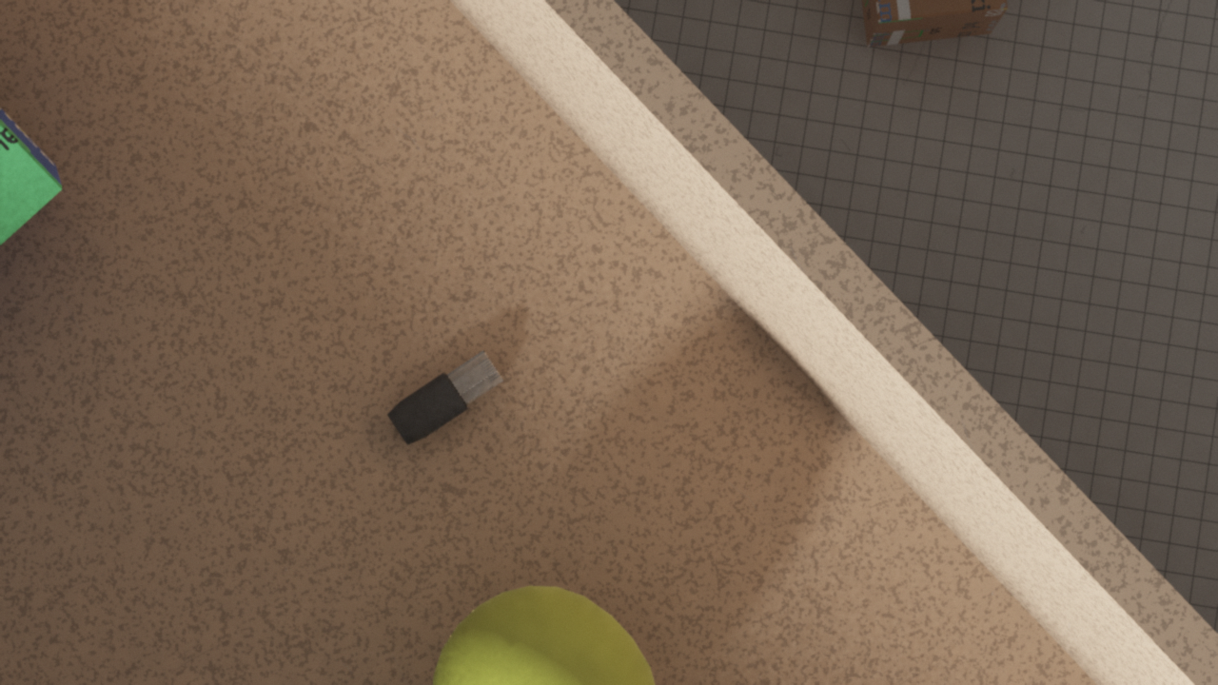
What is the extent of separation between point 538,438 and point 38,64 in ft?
0.703

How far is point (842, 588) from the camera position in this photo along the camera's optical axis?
81.2 cm

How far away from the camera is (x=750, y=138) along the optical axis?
0.831 m

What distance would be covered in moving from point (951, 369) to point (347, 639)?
0.257 meters

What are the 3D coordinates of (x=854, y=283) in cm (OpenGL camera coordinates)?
(6.6, 1.6, -65.4)

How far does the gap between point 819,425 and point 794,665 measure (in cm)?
8.1

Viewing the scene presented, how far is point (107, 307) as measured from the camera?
0.823 metres

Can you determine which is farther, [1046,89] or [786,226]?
[1046,89]

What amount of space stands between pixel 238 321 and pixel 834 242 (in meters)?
0.251

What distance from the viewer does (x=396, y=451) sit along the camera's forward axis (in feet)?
2.683

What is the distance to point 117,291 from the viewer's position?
32.43 inches

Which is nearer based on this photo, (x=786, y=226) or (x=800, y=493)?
(x=786, y=226)

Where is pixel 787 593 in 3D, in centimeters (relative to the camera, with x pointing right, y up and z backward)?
(6.0, -8.4, -81.2)

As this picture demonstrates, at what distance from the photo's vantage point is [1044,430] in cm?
82.0

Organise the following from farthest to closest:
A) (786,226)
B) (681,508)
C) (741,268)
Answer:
(681,508) → (741,268) → (786,226)

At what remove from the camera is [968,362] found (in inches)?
32.39

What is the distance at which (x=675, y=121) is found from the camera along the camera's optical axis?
2.162 ft
